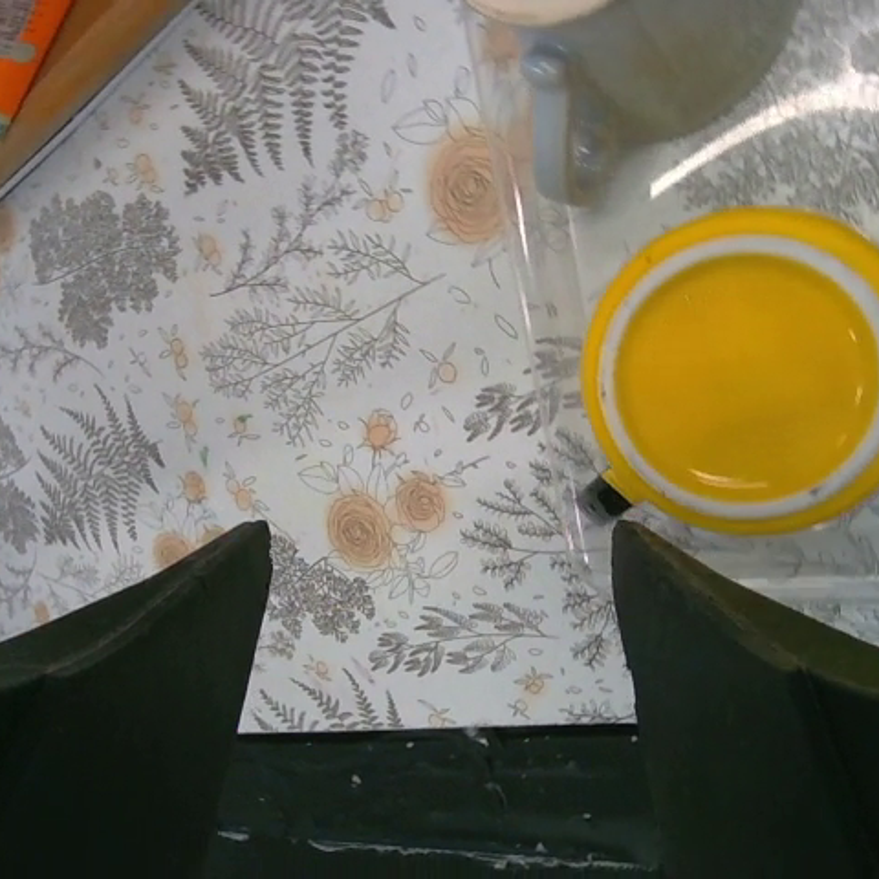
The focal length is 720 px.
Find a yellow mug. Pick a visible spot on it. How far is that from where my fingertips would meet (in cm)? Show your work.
Where the fingertips would meet: pixel (438, 540), depth ≈ 14.9 cm
Yellow mug: pixel (760, 361), depth ≈ 17.2 cm
Ahead = object depth − fingertip depth = 17.2 − 14.9 = 2.3 cm
Right of the fingertips ≈ 7.7 cm
Down from the fingertips ≈ -4.0 cm
Distance = √(ahead² + right² + down²) = √(2.3² + 7.7² + (-4.0)²) = 9.0 cm
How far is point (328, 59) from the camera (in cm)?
30.6
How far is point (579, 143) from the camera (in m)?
0.23
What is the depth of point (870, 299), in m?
0.16
